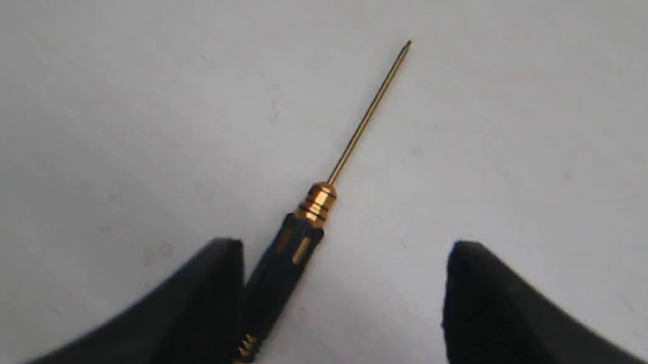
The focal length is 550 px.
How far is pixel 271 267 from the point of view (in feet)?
0.76

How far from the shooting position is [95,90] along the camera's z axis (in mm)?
263

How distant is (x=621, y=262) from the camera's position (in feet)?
0.82

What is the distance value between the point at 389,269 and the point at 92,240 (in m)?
0.13

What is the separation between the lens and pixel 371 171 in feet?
0.84

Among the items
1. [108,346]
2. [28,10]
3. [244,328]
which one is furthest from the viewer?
[28,10]

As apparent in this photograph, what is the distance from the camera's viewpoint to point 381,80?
0.870ft

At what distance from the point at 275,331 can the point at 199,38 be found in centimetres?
14.3

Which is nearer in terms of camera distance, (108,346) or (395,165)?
(108,346)

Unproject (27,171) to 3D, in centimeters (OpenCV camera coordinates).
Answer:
(-13.4, -0.5, 25.6)

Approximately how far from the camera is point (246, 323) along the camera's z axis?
22.9cm

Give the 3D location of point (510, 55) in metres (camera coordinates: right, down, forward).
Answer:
(0.091, -0.062, 0.268)

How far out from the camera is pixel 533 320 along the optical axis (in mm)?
84

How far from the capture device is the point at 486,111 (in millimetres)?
262

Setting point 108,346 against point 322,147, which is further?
point 322,147

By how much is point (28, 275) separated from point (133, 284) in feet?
0.15

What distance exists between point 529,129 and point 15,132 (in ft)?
0.79

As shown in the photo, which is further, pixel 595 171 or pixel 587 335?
pixel 595 171

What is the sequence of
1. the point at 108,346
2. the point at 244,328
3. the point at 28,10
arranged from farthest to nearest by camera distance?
the point at 28,10 → the point at 244,328 → the point at 108,346

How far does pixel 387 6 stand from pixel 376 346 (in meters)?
0.16

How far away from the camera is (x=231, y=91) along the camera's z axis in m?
0.26

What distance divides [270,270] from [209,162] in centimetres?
6.0

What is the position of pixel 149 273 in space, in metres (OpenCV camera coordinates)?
(-0.077, 0.040, 0.247)
